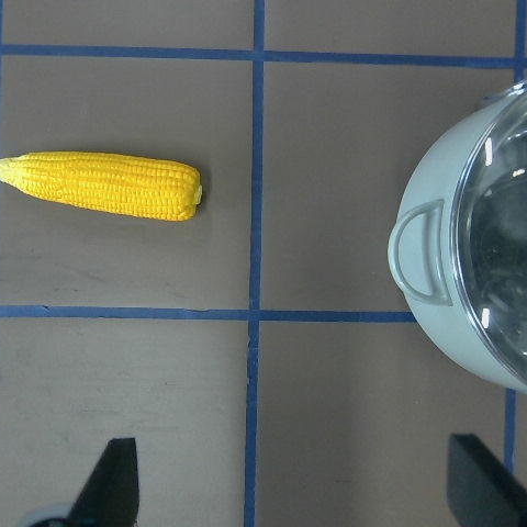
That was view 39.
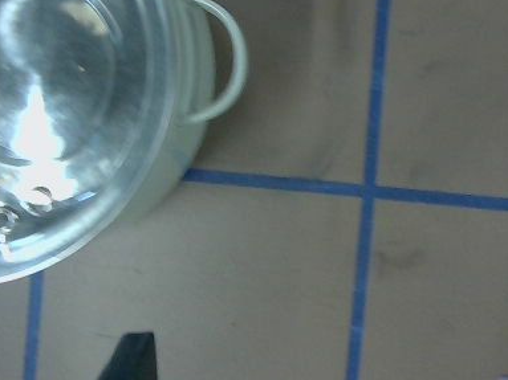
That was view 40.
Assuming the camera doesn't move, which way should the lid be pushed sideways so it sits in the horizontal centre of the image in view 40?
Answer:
right
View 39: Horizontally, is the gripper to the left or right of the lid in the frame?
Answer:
left
